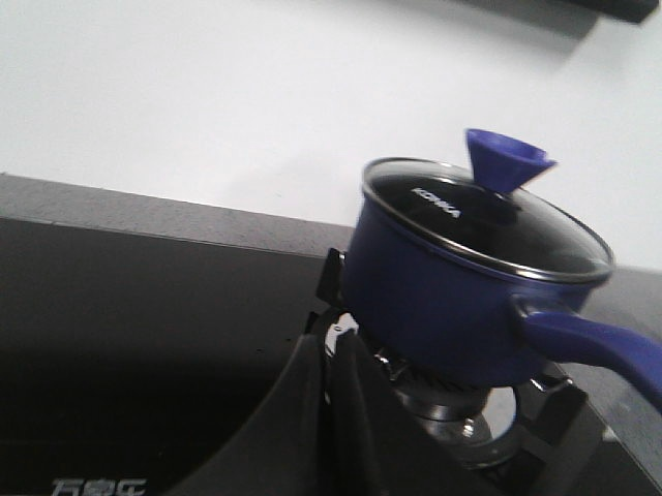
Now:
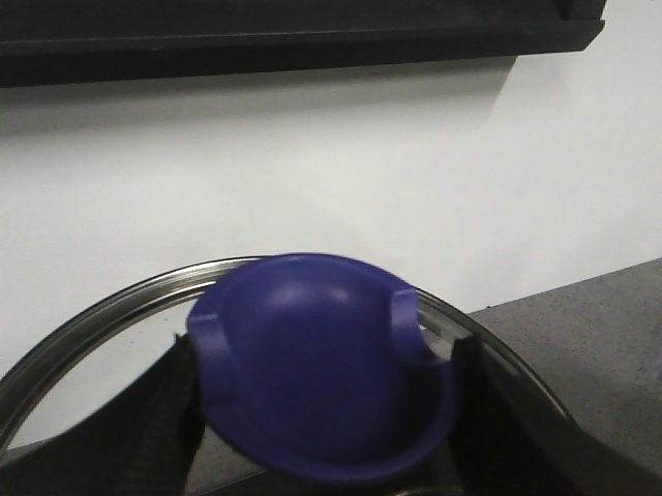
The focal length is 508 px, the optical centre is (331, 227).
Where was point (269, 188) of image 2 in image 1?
[374, 61]
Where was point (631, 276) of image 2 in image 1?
[644, 272]
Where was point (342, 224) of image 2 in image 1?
[416, 116]
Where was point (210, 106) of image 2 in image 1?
out of view
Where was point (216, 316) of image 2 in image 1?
moved
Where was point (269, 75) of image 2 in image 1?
out of view
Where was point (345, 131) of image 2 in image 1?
[441, 38]
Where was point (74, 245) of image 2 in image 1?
[237, 49]
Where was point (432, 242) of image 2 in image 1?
hidden
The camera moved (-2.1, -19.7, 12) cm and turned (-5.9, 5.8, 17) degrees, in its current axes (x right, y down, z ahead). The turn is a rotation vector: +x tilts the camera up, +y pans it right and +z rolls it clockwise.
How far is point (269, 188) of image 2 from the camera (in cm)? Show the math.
Same point in image 1: (374, 61)
Lens distortion: small
Without the rotation = (374, 61) rotated by (5.9, -5.8, -17) degrees = (263, 3)
Shift in y = 3 - 188 = -185 px
Pixels from centre = 3 - 227 = -224 px
Depth = (focal length * move down - pixels from centre * move ahead) / shift = (508 * (-19.7) - (-224) * 12) / (-185) = (-10007.6 - (-2688)) / (-185) = -7319.6 / (-185) = 39.6 cm
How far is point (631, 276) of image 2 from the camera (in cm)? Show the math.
Same point in image 1: (644, 272)
Lens distortion: small
Without the rotation = (644, 272) rotated by (5.9, -5.8, -17) degrees = (571, 138)
Shift in y = 138 - 276 = -138 px
Pixels from centre = 138 - 227 = -89 px
Depth = (focal length * move down - pixels from centre * move ahead) / shift = (508 * (-19.7) - (-89) * 12) / (-138) = (-10007.6 - (-1068)) / (-138) = -8939.6 / (-138) = 64.8 cm
